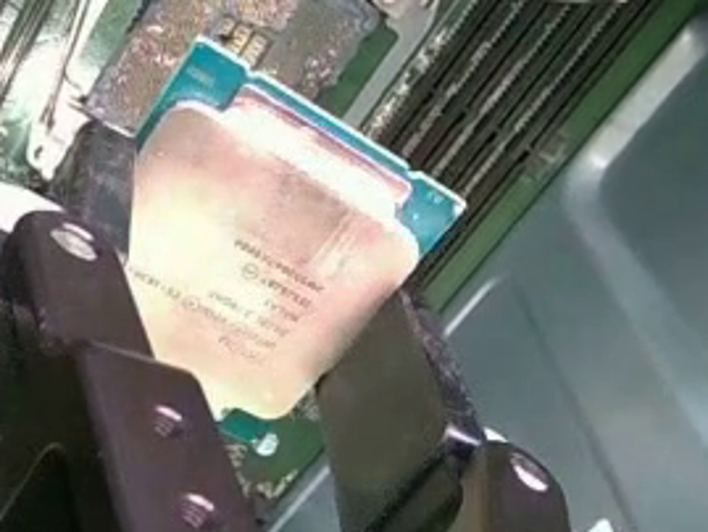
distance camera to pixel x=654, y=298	9 in
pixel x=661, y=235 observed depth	10 in
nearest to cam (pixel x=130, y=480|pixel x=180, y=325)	Pixel x=130, y=480
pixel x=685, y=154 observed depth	10 in
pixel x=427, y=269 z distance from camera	12 in
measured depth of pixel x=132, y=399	3 in
